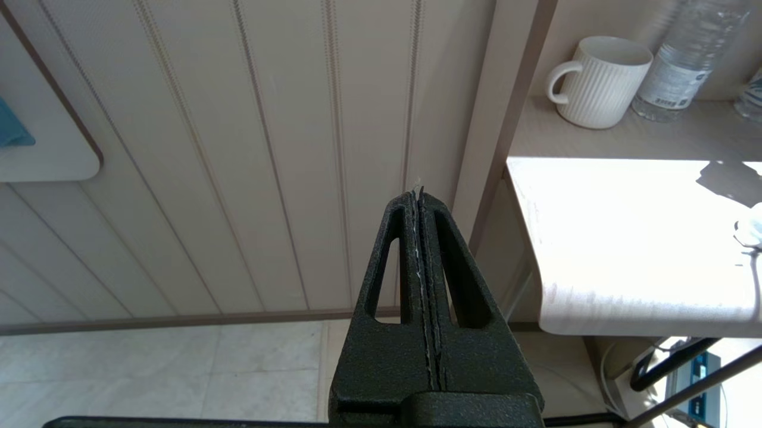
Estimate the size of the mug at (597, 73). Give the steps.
True size ~ 12.5 cm
Endpoints: (571, 122), (617, 37)
Size in pixels = sqrt((617 - 571)**2 + (122 - 37)**2) = 97 px
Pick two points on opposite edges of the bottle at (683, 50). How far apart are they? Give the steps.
True size ~ 7.0 cm
Endpoints: (665, 39), (712, 69)
Size in pixels = sqrt((712 - 665)**2 + (69 - 39)**2) = 56 px
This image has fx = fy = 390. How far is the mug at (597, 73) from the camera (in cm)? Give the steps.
Distance from the camera = focal length * true size / size in pixels = 390 * 12.5 / 97 = 50.3 cm
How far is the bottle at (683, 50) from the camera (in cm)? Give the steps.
Distance from the camera = focal length * true size / size in pixels = 390 * 7.0 / 56 = 48.8 cm
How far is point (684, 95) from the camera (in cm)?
52.3
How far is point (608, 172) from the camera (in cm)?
48.4
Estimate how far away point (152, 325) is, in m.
1.10
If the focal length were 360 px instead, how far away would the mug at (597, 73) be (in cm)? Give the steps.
Distance from the camera = focal length * true size / size in pixels = 360 * 12.5 / 97 = 46.4 cm
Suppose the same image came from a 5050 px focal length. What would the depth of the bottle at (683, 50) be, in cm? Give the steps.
Distance from the camera = focal length * true size / size in pixels = 5050 * 7.0 / 56 = 631.2 cm
